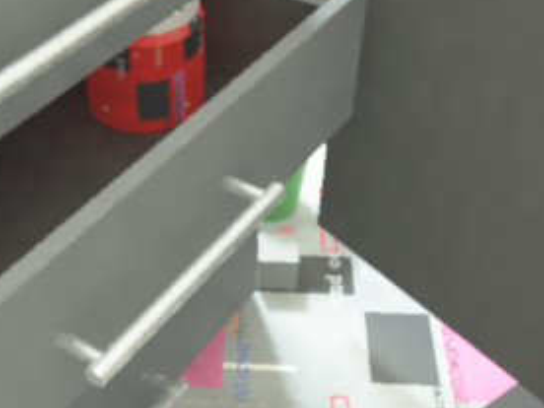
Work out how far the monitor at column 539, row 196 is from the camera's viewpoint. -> 24.1 inches.
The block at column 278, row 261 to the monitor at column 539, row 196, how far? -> 11.7 inches.
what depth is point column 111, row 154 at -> 24.9 inches.
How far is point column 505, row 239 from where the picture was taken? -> 25.6 inches.
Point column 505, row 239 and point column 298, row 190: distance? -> 12.4 inches.
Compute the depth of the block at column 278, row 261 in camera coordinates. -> 33.5 inches.
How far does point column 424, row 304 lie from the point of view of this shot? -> 29.6 inches.
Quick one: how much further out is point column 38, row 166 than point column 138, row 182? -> 6.7 inches.
